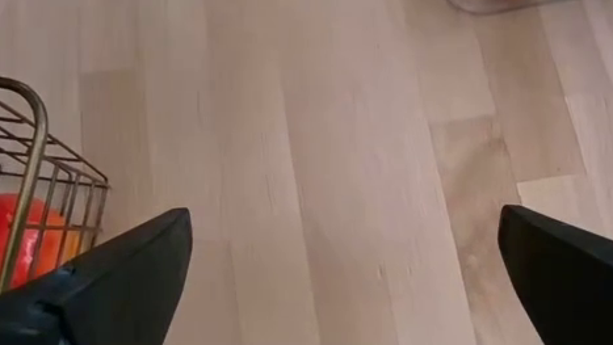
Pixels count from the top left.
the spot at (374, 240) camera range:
27.1 cm
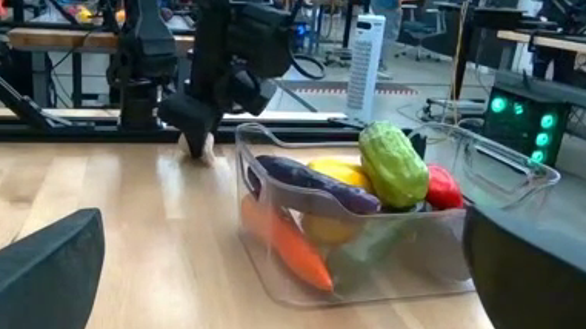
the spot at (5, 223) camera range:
46.3 cm
